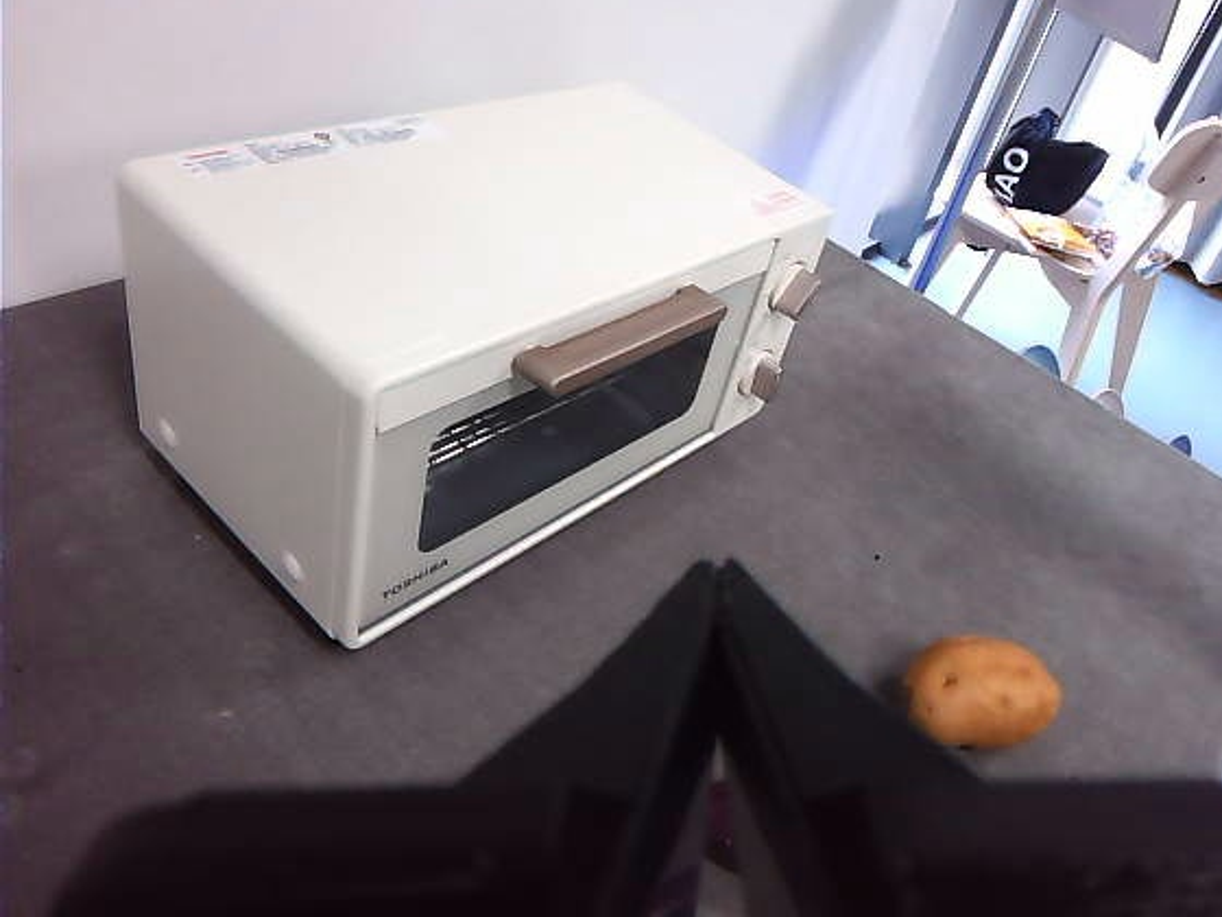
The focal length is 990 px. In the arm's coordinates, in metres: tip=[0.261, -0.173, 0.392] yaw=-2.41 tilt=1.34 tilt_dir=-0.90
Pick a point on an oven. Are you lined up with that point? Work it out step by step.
Oven: pixel (472, 337)
Spot straight below the gripper: below the picture
Error right in the picture ≈ -0.077 m
Error up in the picture ≈ 0.296 m
Picture right, in the arm's axes = (cos(yaw), sin(yaw)) = (cos(-2.41), sin(-2.41)) = (-0.744, -0.668)
Picture up, in the arm's axes = (-sin(yaw), cos(yaw)) = (0.668, -0.744)
Move = error right · picture right + error up · picture up = -0.077 · (-0.744, -0.668) + 0.296 · (0.668, -0.744) = (0.255, -0.169) m
Target = tip + move = (0.261, -0.173) + (0.255, -0.169) = (0.516, -0.342) m
Distance to move = √(0.255² + (-0.169)²) = 0.306 m
Lined up (within 0.02 m)? 0.306 ≥ 0.02, so no
